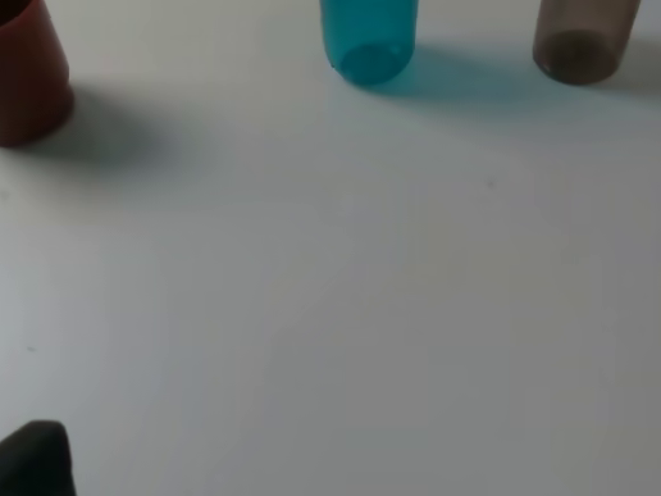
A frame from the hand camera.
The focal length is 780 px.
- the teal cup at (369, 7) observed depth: 40 centimetres
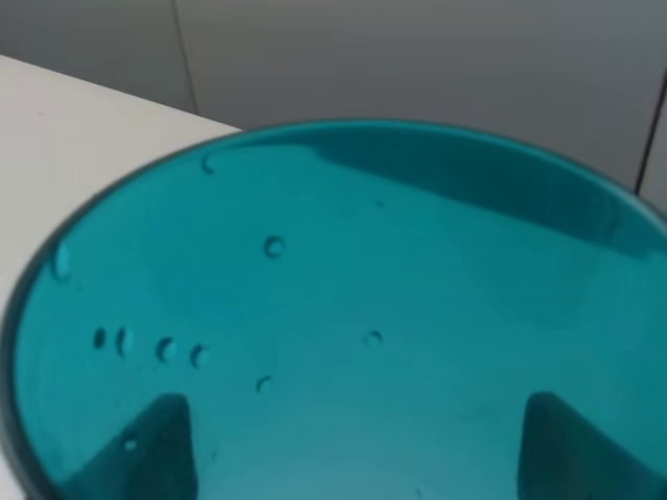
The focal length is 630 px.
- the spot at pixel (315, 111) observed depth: 50 centimetres
